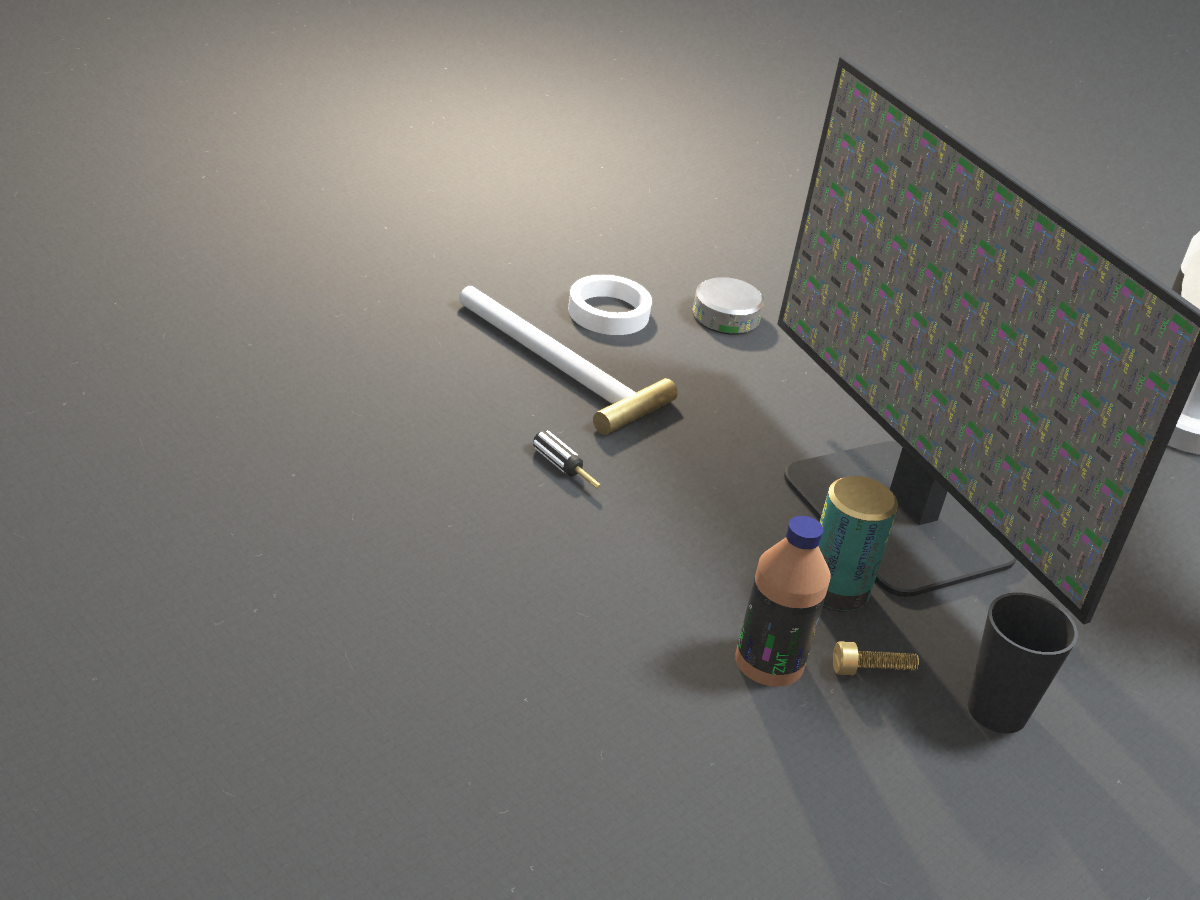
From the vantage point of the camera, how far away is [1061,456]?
137.5cm

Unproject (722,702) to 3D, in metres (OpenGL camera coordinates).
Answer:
(0.109, -0.225, -1.366)

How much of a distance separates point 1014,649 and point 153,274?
3.551 feet

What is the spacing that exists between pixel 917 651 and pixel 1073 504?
0.672ft

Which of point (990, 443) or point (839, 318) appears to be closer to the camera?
point (990, 443)

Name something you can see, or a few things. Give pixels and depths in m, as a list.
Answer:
- bottle (784, 606): 1.334 m
- hammer (575, 366): 1.731 m

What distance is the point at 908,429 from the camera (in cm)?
156.5

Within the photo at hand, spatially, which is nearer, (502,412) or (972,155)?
(972,155)

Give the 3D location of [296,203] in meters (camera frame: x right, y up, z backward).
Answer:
(-0.395, 0.321, -1.991)

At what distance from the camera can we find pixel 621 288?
74.55 inches

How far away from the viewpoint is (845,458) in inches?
65.92

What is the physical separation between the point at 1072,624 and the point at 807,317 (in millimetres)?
493

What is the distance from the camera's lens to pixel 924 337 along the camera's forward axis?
1.51 meters

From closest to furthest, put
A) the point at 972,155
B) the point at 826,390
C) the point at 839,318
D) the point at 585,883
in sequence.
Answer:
the point at 585,883, the point at 972,155, the point at 839,318, the point at 826,390

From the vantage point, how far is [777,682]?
138.8cm

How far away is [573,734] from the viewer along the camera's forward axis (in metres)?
1.31

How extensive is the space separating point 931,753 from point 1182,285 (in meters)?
0.72

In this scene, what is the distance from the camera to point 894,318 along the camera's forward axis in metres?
1.55
